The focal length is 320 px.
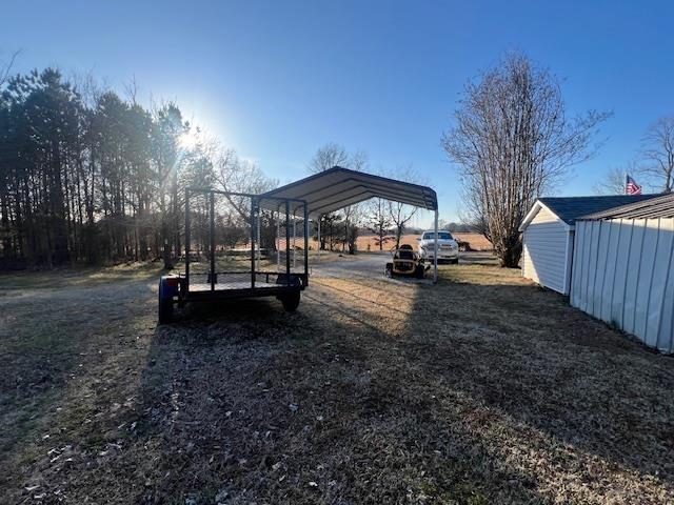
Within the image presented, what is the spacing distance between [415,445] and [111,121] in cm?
1990

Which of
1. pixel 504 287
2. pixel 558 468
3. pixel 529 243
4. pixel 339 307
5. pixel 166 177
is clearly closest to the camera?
pixel 558 468

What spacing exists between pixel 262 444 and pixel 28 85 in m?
22.6

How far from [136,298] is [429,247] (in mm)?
14176

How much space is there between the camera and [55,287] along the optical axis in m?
10.1

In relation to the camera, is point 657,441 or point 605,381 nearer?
point 657,441

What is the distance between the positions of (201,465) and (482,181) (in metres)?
16.9

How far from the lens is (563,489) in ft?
6.41

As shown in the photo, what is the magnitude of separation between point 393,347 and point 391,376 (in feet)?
3.03

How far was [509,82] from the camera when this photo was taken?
14.7 metres

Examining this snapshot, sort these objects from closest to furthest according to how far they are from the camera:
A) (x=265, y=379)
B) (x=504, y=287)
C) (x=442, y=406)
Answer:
1. (x=442, y=406)
2. (x=265, y=379)
3. (x=504, y=287)

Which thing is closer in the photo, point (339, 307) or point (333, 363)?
point (333, 363)

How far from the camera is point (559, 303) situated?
7578mm

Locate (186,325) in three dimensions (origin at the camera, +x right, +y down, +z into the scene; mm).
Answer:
(-2479, 1209, 5344)

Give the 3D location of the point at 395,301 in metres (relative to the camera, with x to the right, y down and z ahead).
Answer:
(1.35, 1.13, 7.46)

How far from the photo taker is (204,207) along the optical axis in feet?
60.0

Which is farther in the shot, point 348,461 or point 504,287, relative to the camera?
point 504,287

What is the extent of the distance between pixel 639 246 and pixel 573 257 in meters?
3.07

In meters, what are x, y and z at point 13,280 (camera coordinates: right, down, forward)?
(-12.72, 1.10, 12.70)

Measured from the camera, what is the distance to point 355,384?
3.29 metres

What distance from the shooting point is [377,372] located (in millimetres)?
3586

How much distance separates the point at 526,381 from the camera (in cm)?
342

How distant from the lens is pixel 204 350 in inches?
168
